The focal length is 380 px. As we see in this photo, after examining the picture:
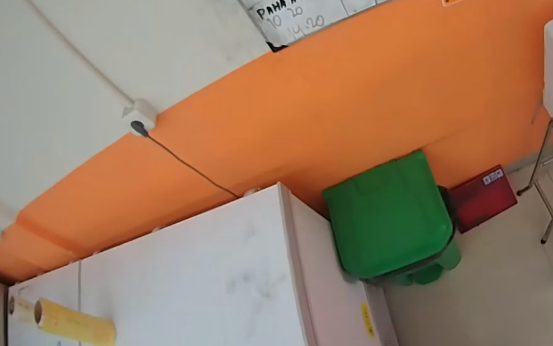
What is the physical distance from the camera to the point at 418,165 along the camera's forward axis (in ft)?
4.11

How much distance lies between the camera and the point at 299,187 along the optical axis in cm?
131.2

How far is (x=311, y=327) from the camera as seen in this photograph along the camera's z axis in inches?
35.79

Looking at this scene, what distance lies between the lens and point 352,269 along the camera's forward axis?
51.01 inches

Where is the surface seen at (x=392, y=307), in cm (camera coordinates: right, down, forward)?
(47.3, 60.7, 156.6)

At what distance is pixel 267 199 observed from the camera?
1.11 metres

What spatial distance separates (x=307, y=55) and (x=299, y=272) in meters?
0.56

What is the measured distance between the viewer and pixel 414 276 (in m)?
1.48

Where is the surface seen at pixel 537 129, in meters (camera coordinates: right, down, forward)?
(1.025, -0.152, 1.252)

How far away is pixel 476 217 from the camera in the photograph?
4.884 feet

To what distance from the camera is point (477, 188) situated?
1498 millimetres

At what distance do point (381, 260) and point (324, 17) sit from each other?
80.7 centimetres

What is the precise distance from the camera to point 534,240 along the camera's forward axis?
131.4 cm

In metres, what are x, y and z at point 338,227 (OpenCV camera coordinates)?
(0.214, 0.195, 1.346)

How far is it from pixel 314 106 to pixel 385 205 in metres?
0.45
